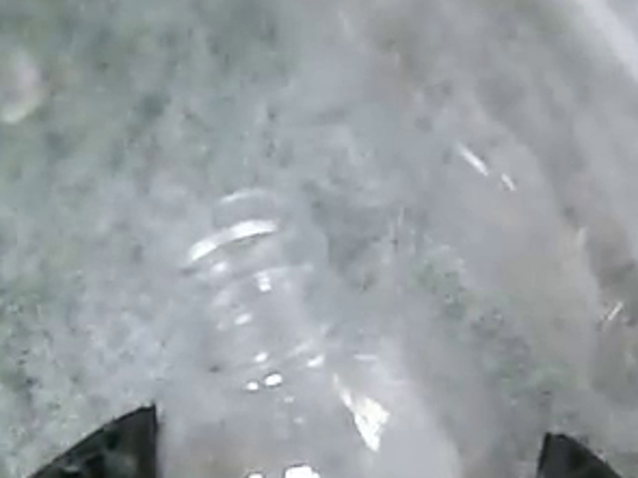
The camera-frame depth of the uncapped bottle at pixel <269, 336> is 14.8 cm.
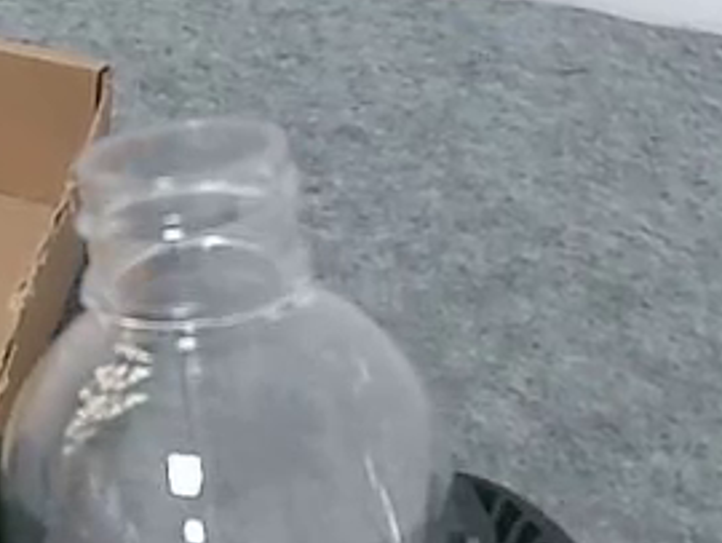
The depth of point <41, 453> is 11.6 cm.
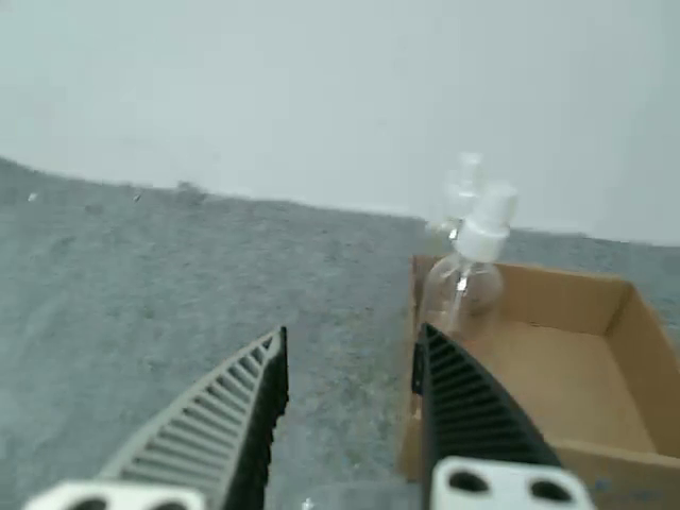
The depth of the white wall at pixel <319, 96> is 45.4 cm.
